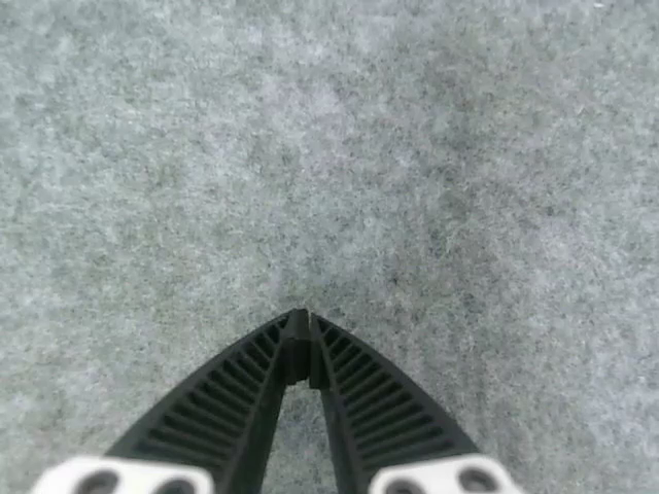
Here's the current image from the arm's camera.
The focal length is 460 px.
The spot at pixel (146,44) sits 6 inches from the camera.
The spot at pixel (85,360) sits 5 inches from the camera.
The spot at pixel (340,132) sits 6 inches from the camera.
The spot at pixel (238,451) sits 3 inches from the camera.
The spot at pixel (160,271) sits 5 inches from the camera.
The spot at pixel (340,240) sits 6 inches from the camera.
